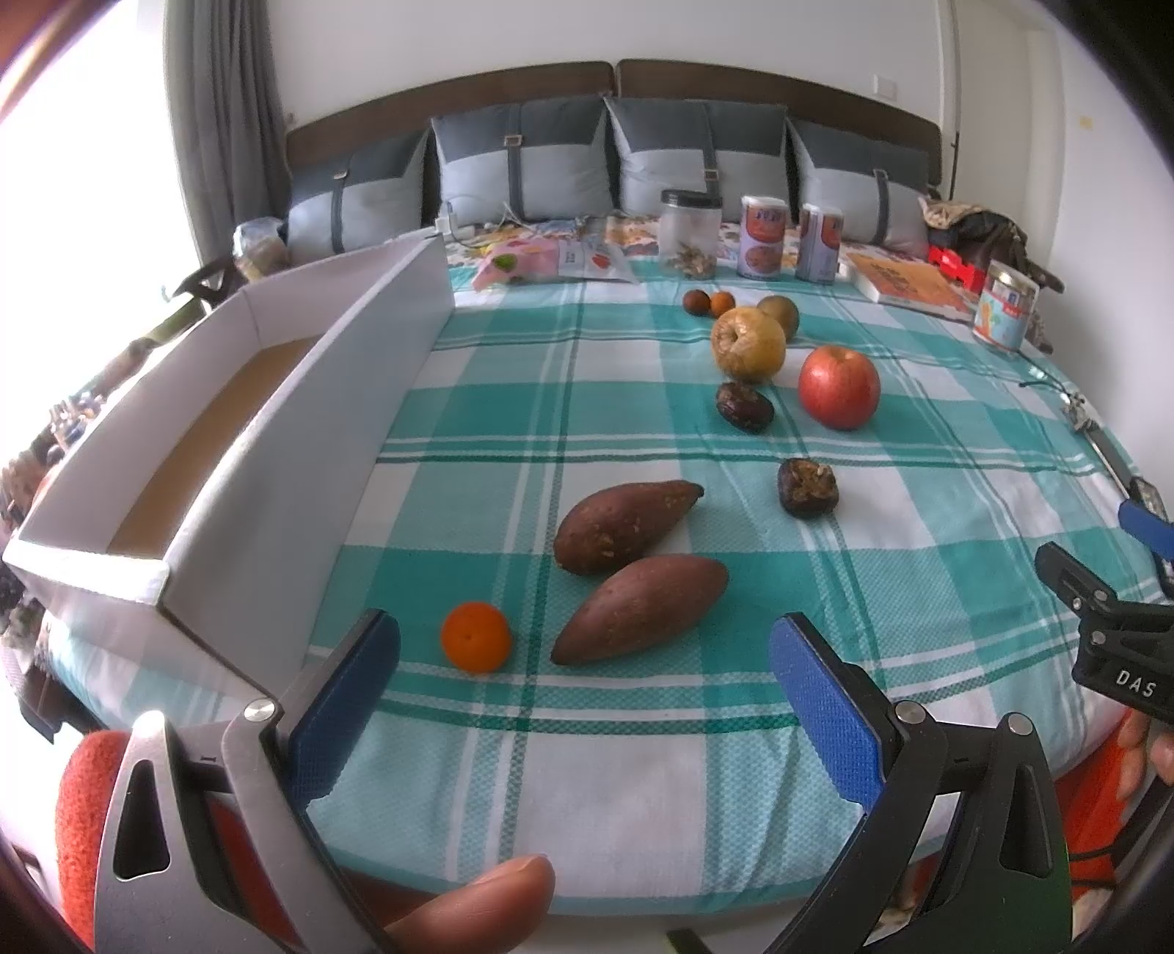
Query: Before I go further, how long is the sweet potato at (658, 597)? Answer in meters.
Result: The object referred to as the sweet potato at (658, 597) is roughly 0.074 meters long.
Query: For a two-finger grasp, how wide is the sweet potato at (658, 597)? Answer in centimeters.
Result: A gripper closing on the sweet potato at (658, 597) needs an opening of about 3.6 centimeters.
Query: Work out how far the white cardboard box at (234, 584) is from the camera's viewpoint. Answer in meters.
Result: The estimated depth of the white cardboard box at (234, 584) from the camera is 0.150 meters.
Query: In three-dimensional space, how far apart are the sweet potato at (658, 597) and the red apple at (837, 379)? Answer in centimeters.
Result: The 3D distance between the sweet potato at (658, 597) and the red apple at (837, 379) comes to 21.6 centimeters.
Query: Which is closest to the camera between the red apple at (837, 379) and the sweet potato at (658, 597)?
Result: In the comparison between the red apple at (837, 379) and the sweet potato at (658, 597), the closer to the camera is the sweet potato.
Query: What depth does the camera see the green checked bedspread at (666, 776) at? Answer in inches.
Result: From the lens, the green checked bedspread at (666, 776) is about 6.0 inches away.
